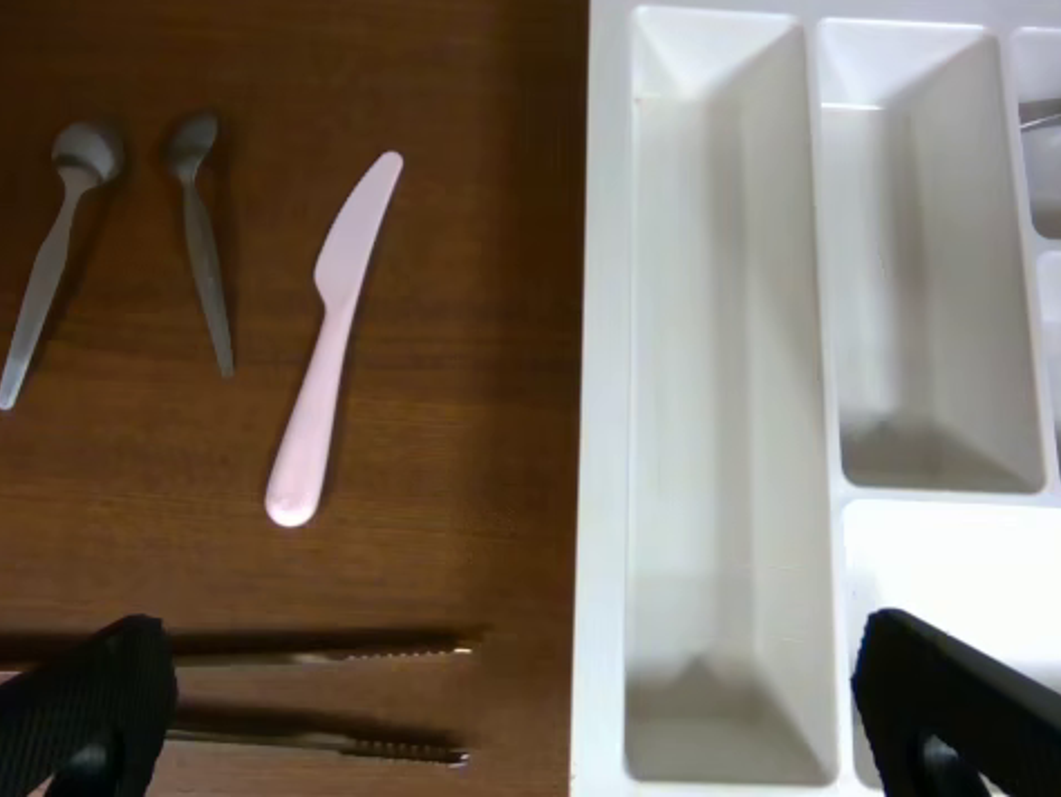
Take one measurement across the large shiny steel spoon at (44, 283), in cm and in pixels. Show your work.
True size: about 13.3 cm
Opposite edges: (3, 409), (97, 126)
Size in the image = sqrt((97 - 3)^2 + (409 - 126)^2) = 298 px
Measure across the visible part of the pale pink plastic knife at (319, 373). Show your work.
True size: about 16.4 cm
Opposite edges: (282, 525), (370, 169)
Size in the image = sqrt((370 - 282)^2 + (525 - 169)^2) = 367 px
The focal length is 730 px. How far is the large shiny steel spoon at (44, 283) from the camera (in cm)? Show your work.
Depth = focal length * true size / size in the image = 730 * 13.3 / 298 = 32.6 cm
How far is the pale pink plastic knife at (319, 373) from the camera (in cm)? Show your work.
Depth = focal length * true size / size in the image = 730 * 16.4 / 367 = 32.6 cm
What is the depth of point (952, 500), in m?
0.257
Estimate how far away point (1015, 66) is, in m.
0.301
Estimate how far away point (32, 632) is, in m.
0.289
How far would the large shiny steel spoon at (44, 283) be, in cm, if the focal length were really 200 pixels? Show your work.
Depth = focal length * true size / size in the image = 200 * 13.3 / 298 = 8.9 cm
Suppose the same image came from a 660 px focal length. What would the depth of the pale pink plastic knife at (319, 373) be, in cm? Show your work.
Depth = focal length * true size / size in the image = 660 * 16.4 / 367 = 29.5 cm
